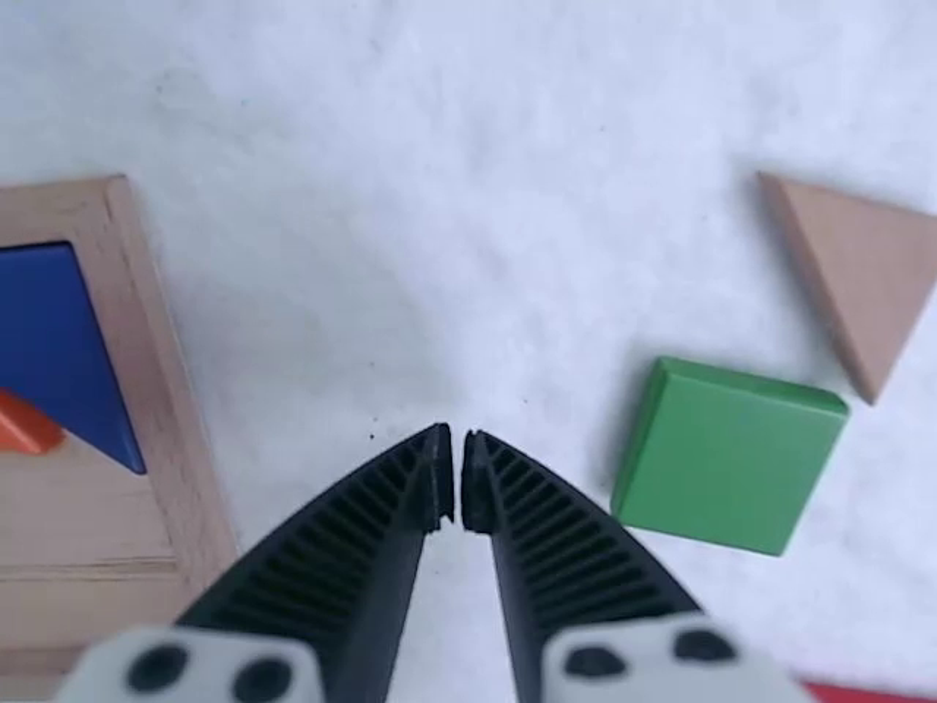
> Given a maximum jaw aperture of 90 mm, is the green square narrow enough to be grasped between the jaws?
yes
> To get the tan triangle to the green square, which way does it have to go in the frame: down or up?
down
